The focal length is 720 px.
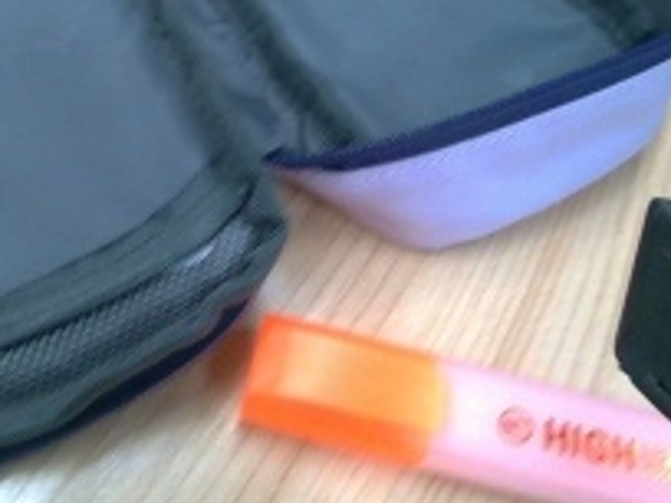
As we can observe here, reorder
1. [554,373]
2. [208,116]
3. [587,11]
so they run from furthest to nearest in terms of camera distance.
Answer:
[587,11], [554,373], [208,116]

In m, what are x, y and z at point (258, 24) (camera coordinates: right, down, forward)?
(-0.023, -0.065, 0.202)

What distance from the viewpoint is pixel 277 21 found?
20.5cm

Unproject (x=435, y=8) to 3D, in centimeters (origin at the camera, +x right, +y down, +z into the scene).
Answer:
(2.9, -7.3, 21.7)

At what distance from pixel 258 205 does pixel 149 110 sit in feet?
0.115

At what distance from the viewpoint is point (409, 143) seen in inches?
6.33

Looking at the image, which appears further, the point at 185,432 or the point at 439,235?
the point at 439,235

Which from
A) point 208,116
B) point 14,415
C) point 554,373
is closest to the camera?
point 14,415

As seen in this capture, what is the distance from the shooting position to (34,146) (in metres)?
0.151

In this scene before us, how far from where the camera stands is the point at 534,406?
0.160m

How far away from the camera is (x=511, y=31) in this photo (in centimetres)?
21.5

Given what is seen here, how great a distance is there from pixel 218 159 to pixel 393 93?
0.068m

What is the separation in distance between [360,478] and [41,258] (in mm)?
83

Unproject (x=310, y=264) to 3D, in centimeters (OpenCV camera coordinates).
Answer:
(-0.7, 0.3, 17.9)

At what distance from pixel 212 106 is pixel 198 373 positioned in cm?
6.0

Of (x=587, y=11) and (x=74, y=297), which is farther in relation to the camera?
(x=587, y=11)

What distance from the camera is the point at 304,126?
0.187 m

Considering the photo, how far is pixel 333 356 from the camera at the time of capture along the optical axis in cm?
15.4

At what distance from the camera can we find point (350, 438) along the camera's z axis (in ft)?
0.501

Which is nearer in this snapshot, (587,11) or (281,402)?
(281,402)

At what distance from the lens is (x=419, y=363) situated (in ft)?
0.516

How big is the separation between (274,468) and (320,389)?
0.83 inches

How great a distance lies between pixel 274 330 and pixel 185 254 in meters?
0.027
